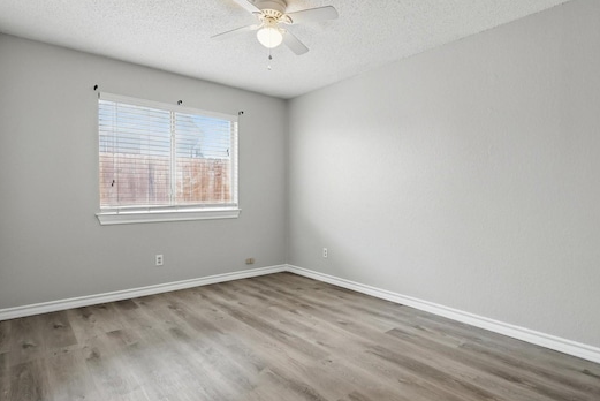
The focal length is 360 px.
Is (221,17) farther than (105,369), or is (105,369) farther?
(221,17)

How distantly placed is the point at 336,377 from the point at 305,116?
3.56m

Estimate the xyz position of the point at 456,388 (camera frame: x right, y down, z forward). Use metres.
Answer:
(0.92, 1.10, 2.03)

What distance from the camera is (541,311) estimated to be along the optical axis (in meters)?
2.58

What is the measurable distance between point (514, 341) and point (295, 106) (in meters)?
3.89

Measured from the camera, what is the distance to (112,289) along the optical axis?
389 centimetres

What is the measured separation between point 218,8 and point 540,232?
2.99 m

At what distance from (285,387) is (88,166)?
298 cm

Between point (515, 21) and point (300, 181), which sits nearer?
point (515, 21)

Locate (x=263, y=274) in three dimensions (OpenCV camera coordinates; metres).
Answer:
(-0.50, 1.03, 5.01)

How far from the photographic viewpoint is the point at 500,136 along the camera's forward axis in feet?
9.26

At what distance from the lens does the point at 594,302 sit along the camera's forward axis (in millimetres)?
2318

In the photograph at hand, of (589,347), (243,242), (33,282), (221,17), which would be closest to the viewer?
(589,347)

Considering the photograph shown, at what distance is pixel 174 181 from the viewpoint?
14.2 feet

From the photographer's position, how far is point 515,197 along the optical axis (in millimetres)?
2743

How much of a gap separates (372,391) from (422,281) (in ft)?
5.40

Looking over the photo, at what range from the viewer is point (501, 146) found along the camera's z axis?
9.25ft

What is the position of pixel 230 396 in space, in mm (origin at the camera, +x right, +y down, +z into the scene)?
(-380, 1099, 2032)

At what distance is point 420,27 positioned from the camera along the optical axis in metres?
2.90

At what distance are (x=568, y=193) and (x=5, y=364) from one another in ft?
13.2

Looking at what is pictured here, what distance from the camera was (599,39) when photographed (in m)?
2.28

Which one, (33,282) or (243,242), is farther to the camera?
(243,242)

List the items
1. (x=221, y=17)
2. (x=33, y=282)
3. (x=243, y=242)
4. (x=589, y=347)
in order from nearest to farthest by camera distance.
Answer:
(x=589, y=347) < (x=221, y=17) < (x=33, y=282) < (x=243, y=242)
